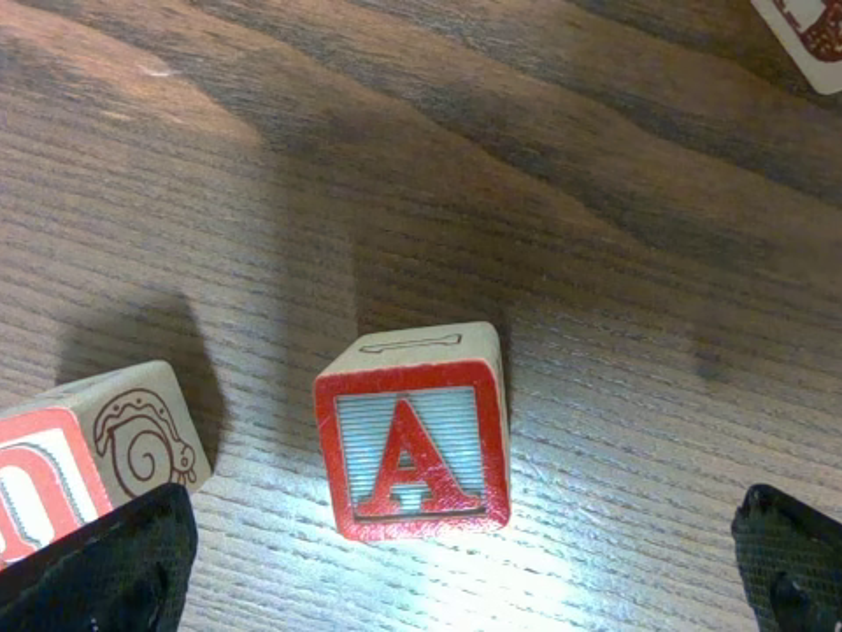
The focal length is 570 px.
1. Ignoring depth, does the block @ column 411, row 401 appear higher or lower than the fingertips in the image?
higher
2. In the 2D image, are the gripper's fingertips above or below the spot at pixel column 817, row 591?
above
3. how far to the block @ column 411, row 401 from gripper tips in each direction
left: 0.007 metres; up: 0.020 metres; forward: 0.005 metres
